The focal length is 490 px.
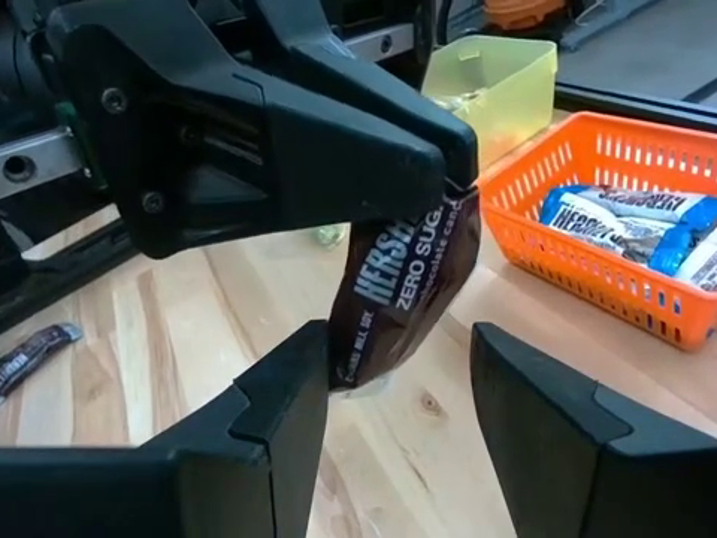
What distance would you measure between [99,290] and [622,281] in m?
0.478

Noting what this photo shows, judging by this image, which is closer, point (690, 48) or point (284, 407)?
point (284, 407)

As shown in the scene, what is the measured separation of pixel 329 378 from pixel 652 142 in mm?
286

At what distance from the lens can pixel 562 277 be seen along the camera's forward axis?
0.284 meters

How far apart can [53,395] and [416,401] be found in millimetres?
307

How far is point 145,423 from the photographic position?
335 millimetres

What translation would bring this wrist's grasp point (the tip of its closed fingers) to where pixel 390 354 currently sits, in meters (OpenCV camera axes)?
(-0.005, 0.000, -0.006)

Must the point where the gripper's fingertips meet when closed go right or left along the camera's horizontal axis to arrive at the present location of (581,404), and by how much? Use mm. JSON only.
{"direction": "right", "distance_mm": 20}

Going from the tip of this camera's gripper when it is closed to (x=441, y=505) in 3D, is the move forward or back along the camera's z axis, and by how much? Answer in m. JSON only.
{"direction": "forward", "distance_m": 0.117}

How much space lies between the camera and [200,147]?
4.60 inches

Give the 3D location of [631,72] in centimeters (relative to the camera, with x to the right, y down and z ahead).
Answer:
(118.4, -85.3, 207.8)

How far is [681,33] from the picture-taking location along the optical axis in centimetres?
217.9

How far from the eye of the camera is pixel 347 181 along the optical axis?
0.094m

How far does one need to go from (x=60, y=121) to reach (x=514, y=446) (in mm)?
116

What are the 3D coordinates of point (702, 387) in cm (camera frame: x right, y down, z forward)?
(16.1, 5.6, 22.4)

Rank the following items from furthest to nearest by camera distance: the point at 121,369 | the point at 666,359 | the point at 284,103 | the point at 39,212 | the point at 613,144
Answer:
the point at 121,369, the point at 613,144, the point at 666,359, the point at 39,212, the point at 284,103

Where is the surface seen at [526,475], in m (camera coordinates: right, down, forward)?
(0.028, 0.034, 0.080)

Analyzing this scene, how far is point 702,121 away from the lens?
13.37 inches

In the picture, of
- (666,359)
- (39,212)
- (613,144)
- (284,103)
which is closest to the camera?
(284,103)

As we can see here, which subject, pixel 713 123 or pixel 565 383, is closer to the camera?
pixel 565 383

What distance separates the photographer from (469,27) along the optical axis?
10.219 feet

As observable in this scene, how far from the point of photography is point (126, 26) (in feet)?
0.316

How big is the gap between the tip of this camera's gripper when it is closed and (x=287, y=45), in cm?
7.5

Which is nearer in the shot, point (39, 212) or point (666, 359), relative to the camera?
point (39, 212)

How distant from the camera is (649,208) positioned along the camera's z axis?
0.281 metres

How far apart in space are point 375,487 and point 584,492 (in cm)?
20.0

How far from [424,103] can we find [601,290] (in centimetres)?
20.8
